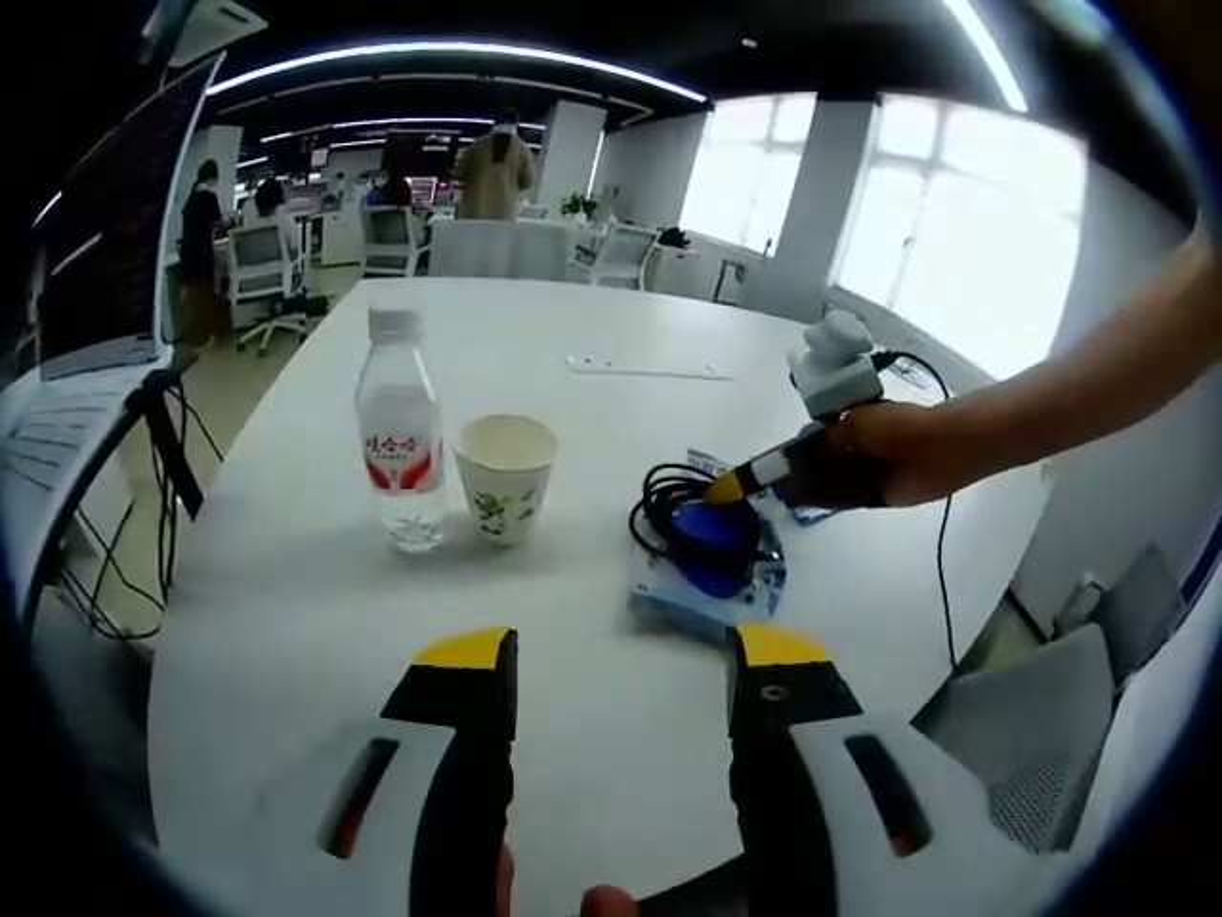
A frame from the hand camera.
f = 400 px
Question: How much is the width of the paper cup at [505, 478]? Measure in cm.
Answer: 6.0 centimeters.

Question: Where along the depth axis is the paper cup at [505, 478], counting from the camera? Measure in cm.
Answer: 24.6 centimeters.

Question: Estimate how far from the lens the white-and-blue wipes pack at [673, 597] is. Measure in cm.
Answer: 26.0 centimeters.

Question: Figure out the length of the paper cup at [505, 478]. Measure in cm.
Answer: 8.9 centimeters.

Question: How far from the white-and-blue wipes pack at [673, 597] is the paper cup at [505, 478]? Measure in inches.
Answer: 5.3 inches.

